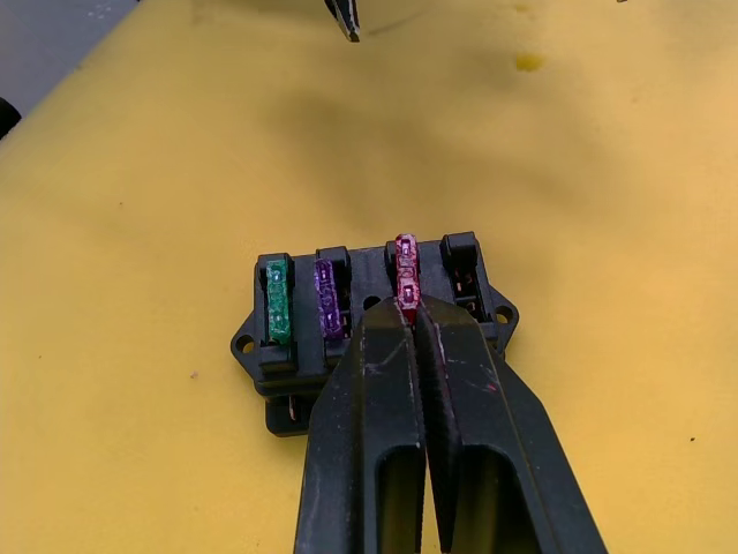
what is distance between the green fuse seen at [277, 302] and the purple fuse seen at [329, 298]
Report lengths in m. 0.014
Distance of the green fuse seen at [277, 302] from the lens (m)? 0.122
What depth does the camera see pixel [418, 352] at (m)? 0.082
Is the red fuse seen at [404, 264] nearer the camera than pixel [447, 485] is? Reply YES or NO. NO
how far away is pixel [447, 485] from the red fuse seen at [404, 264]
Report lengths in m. 0.057
